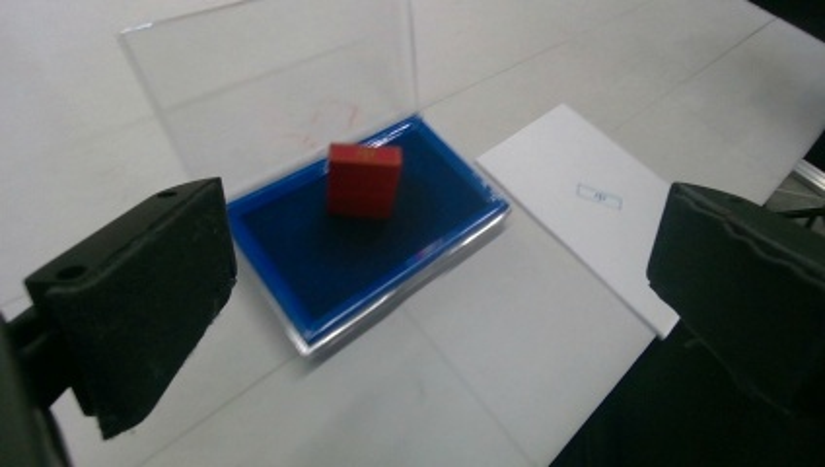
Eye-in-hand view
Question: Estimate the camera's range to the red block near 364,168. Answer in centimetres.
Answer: 19.1 centimetres.

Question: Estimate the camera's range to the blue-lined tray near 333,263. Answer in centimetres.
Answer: 20.3 centimetres.

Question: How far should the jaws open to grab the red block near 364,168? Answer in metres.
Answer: 0.032 metres.

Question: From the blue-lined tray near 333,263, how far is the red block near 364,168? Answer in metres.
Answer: 0.049 metres.

